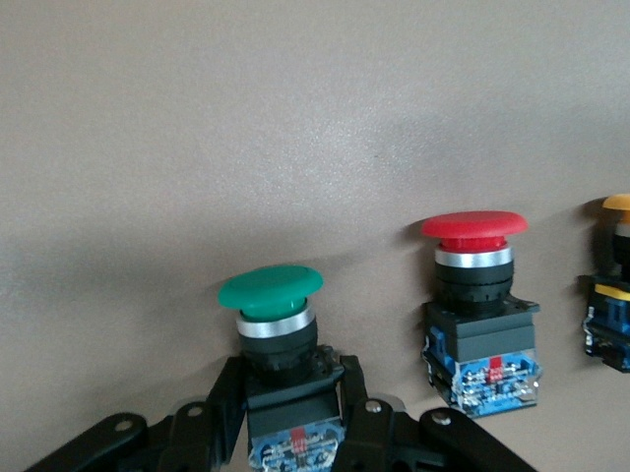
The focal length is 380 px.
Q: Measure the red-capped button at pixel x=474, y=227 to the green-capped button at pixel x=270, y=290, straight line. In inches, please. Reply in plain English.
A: The red-capped button at pixel x=474, y=227 and the green-capped button at pixel x=270, y=290 are 3.0 in apart.
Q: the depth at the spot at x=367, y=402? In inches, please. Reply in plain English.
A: The estimated depth of the spot at x=367, y=402 from the camera is 4.6 in.
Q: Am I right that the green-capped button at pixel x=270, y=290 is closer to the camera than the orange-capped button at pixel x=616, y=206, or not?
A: yes
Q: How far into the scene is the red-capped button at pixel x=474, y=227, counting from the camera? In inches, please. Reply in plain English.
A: The estimated depth of the red-capped button at pixel x=474, y=227 from the camera is 5.4 in.
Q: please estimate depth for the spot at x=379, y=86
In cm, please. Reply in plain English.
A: The distance between the lens and the spot at x=379, y=86 is 15.5 cm.
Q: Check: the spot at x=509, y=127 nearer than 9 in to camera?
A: yes
